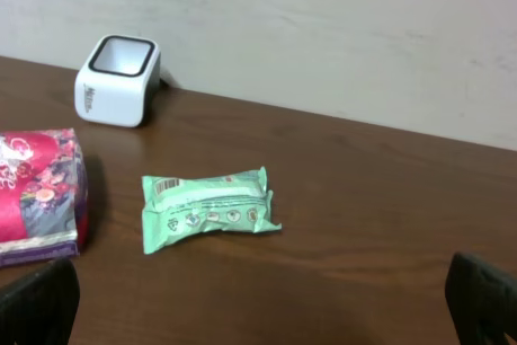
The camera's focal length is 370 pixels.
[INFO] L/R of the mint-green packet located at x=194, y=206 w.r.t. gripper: Left.
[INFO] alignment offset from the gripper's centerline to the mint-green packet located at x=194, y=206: Left by 6 cm, then down by 10 cm.
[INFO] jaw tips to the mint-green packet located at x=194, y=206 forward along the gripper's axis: 20 cm.
